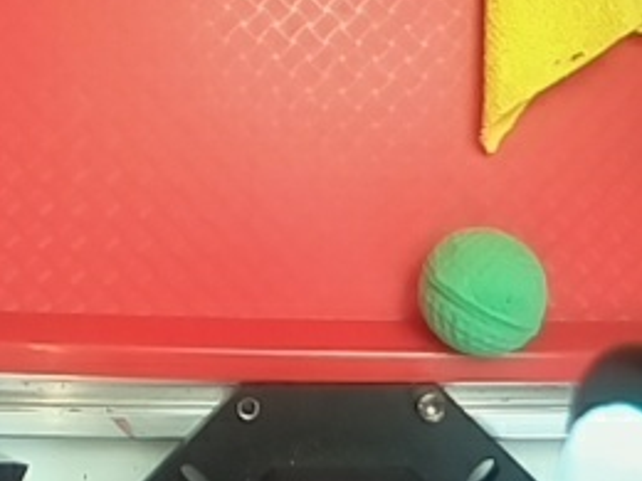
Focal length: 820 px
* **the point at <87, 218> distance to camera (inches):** 10.8
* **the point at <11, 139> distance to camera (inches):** 10.7
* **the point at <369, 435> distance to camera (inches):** 10.4
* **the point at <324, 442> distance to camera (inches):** 10.3
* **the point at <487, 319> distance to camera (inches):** 10.3
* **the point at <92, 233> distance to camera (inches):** 10.9
